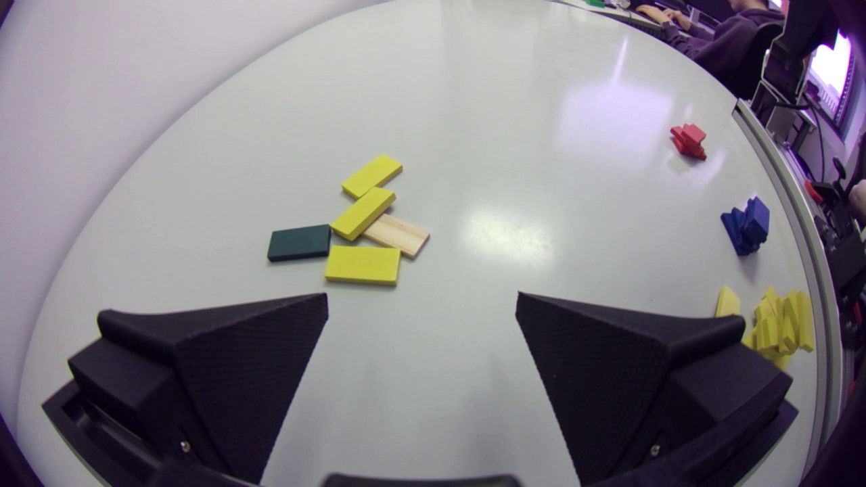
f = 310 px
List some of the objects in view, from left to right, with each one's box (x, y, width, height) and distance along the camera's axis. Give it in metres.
1. dark green rectangular block: [267, 225, 64, 37]; 0.182 m
2. yellow rectangular block: [324, 246, 77, 39]; 0.170 m
3. yellow rectangular block: [331, 187, 65, 54]; 0.183 m
4. yellow rectangular block: [342, 155, 61, 44]; 0.218 m
5. light wooden block: [362, 214, 68, 44]; 0.185 m

